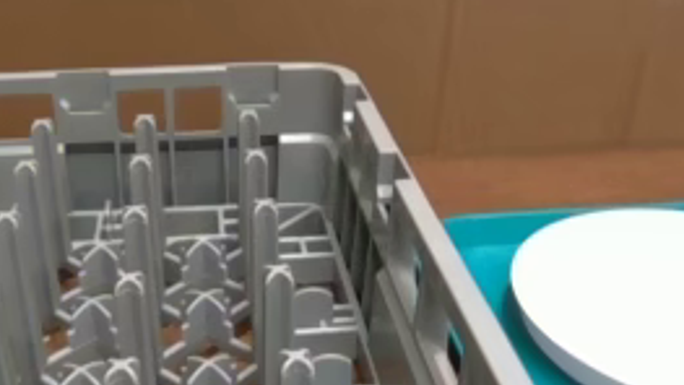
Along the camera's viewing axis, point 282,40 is 0.592 metres out.
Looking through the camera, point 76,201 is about 0.481 metres away.
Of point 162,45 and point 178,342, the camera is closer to point 178,342.
